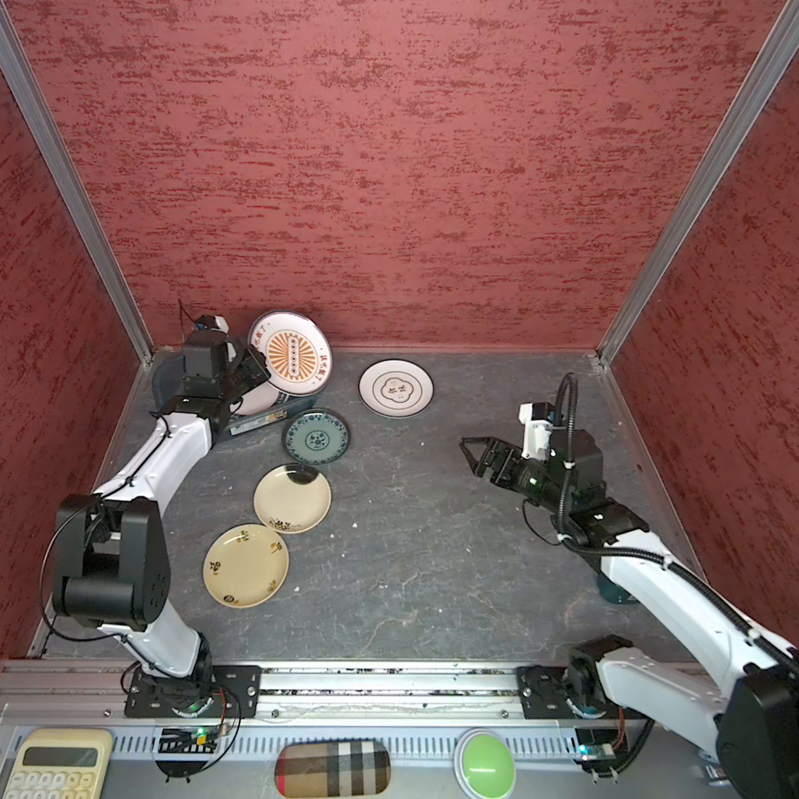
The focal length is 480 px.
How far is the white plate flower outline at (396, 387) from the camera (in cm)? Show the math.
Real span ≈ 18.8 cm
Endpoints: (357, 387), (435, 387)
Span in the image = 435 - 357 = 78 px
Distance from the camera = focal length · real span / span in the image = 480 · 18.8 / 78 = 115.7 cm
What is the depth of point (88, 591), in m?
0.463
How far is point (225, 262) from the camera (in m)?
1.080
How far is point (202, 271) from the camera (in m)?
1.102
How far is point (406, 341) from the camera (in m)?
1.274
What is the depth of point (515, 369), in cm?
122.2
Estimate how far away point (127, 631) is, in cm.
51.5
